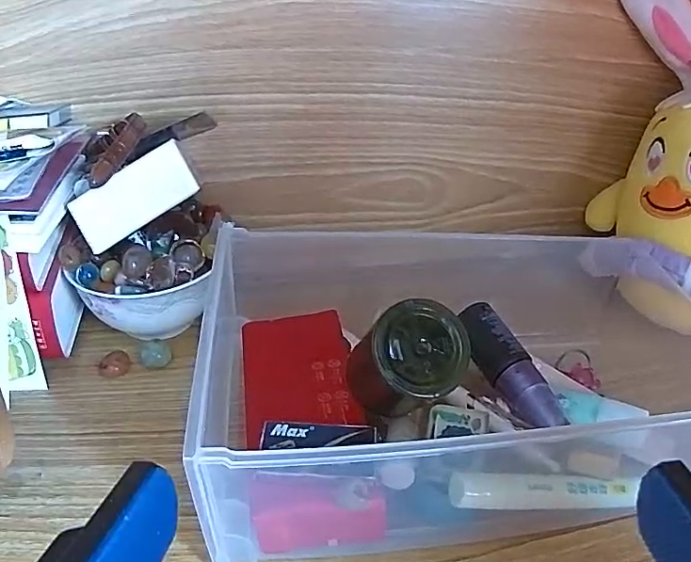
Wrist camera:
Which is at a greater distance from the camera, the spot at pixel <152, 552> or the spot at pixel <513, 184>?
Answer:
spot at pixel <513, 184>
Of the spot at pixel <12, 12> and the spot at pixel <556, 523>, which is a longer way from the camera?
Answer:
spot at pixel <12, 12>
how far away is the spot at pixel <513, 184> from the spot at pixel <152, 552>
Give it in centimeters.
Answer:
39.0
Can you tell if the spot at pixel <398, 263> is closer to the camera than the spot at pixel <456, 507>?
Answer:
No.
What's the range from the camera to the spot at pixel <426, 159> in centimeters?
Answer:
40.6
